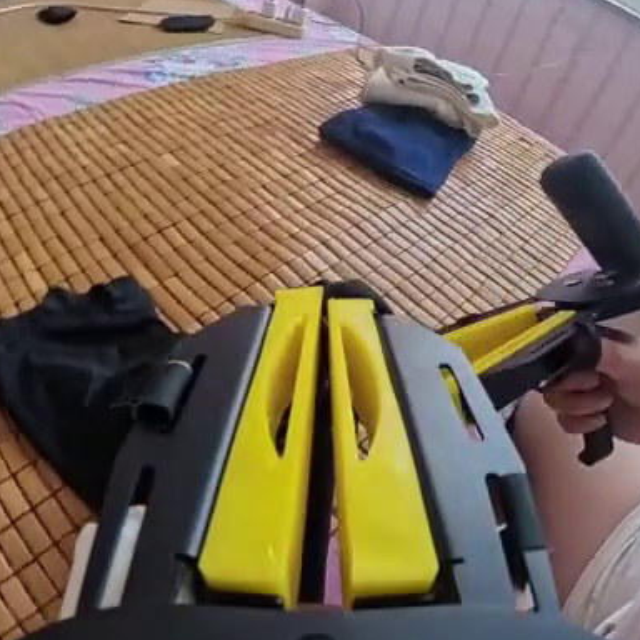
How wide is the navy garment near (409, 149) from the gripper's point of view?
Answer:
Just about 246 mm.
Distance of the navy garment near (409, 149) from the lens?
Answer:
The camera is 875 mm from the navy garment near (409, 149).
